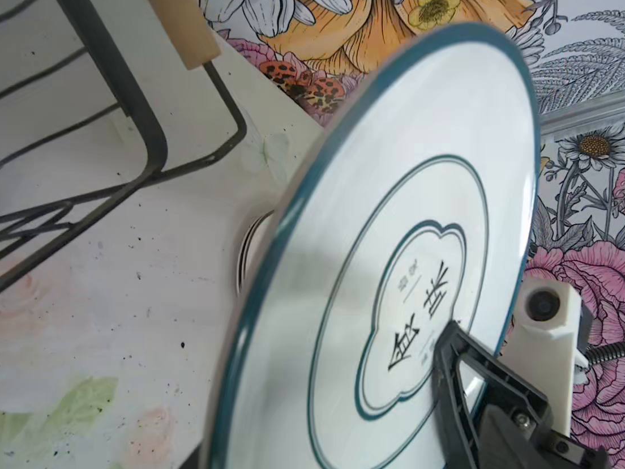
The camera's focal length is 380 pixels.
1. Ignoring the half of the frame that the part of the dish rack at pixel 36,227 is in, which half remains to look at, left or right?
Right.
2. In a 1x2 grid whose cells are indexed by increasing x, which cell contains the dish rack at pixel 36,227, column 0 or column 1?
Column 0.
